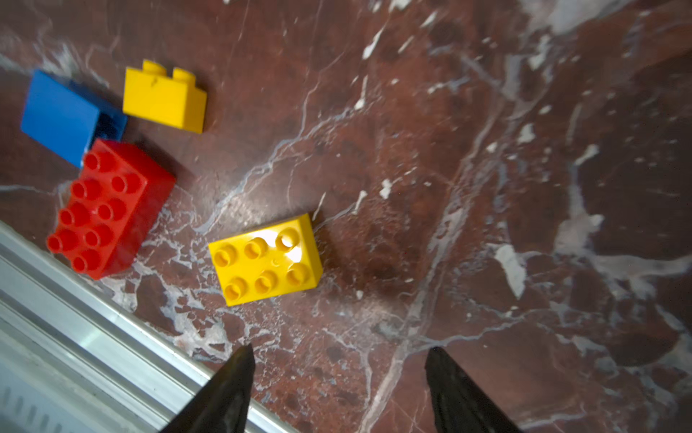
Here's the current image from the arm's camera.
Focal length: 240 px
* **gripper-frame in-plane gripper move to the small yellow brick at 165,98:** 79 mm left and 83 mm up
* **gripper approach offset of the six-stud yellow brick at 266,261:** 33 mm
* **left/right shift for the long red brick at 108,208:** 114 mm left
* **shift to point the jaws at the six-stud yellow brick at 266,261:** 32 mm left and 18 mm up
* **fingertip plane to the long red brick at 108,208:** 51 mm
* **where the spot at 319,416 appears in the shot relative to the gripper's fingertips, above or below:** below
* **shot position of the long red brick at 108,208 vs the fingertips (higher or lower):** higher
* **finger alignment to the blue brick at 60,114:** 137 mm left and 76 mm up
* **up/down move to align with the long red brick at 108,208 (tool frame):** 36 mm up
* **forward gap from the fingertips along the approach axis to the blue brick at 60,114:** 70 mm
